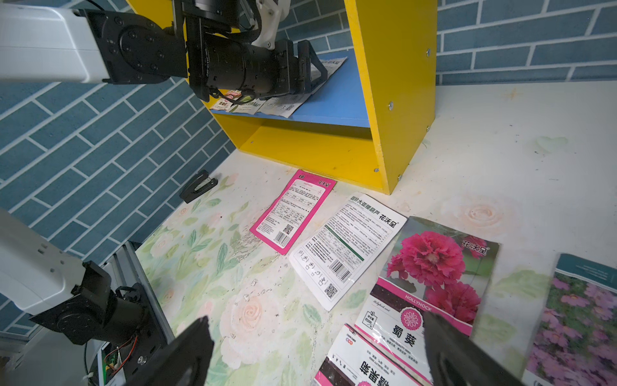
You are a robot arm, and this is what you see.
Tell me if point (563, 81) is beyond 74cm from the camera.
no
Looking at this photo, what's the depth of point (266, 353)?
30.3cm
how far away is point (368, 185) from the camera in this shot
40.1cm
